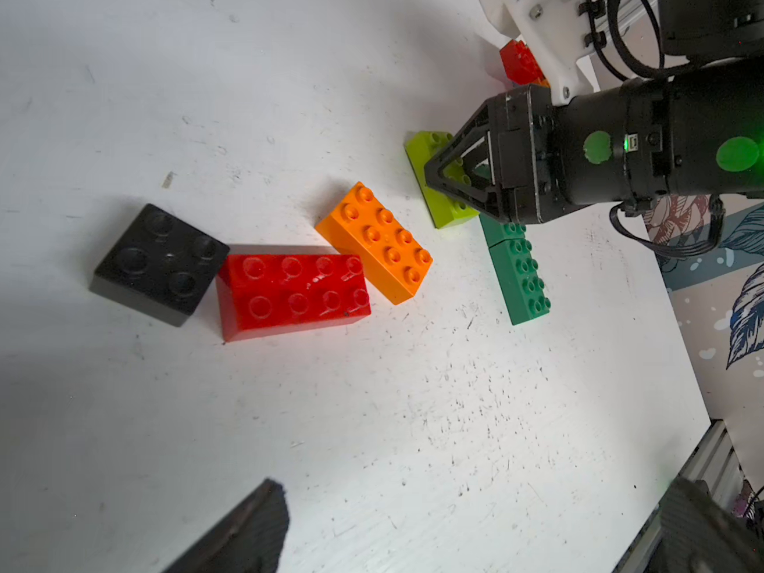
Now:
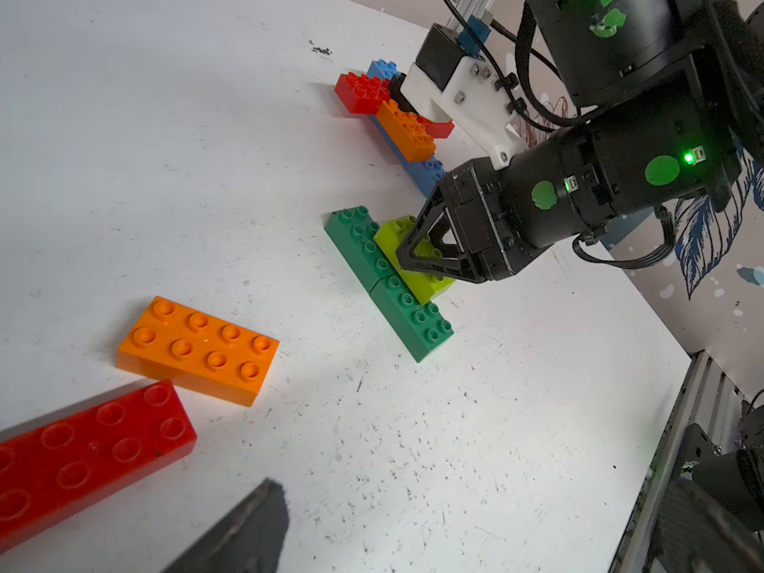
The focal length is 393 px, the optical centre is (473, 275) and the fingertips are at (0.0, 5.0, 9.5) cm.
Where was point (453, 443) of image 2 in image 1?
[525, 406]
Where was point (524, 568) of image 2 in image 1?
[555, 535]
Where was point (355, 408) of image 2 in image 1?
[464, 342]
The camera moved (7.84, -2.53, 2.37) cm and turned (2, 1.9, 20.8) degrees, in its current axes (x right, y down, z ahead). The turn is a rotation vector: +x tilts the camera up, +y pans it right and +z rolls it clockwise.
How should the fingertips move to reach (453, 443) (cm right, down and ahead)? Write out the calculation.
Same point in image 1: (525, 406)
Lens distortion: small
Without the rotation = (525, 406) rotated by (-2, -1.9, -20.8) degrees = (558, 395)
Parallax in x = 558 - 453 = 105 px
Pixels from centre = 558 - 473 = 85 px
Depth = (focal length * move right - pixels from centre * move ahead) / parallax = (393 * 7.84 - 85 * 2.37) / 105 = (3081.12 - 201.45) / 105 = 2879.67 / 105 = 27.4 cm
Right of the camera: about -1.4 cm
Down from the camera: about 11.0 cm
From the fingertips = (right, down, depth) - fingertips = (-1.4, 11.0, 27.4) - (0.0, 5.0, 9.5) = (-1.4, 6.0, 17.9) cm
Between the fingers? no
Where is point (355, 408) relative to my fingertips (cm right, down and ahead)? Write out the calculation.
Same point in image 1: (464, 342)
Lens distortion: small
Without the rotation = (464, 342) rotated by (-2, -1.9, -20.8) degrees = (478, 357)
Parallax in x = 478 - 355 = 123 px
Pixels from centre = 478 - 473 = 5 px
Depth = (focal length * move right - pixels from centre * move ahead) / parallax = (393 * 7.84 - 5 * 2.37) / 123 = (3081.12 - 11.85) / 123 = 3069.27 / 123 = 25.0 cm
Right of the camera: about -7.5 cm
Down from the camera: about 7.9 cm
From the fingertips = (right, down, depth) - fingertips = (-7.5, 7.9, 25.0) - (0.0, 5.0, 9.5) = (-7.5, 2.9, 15.5) cm
Between the fingers? no
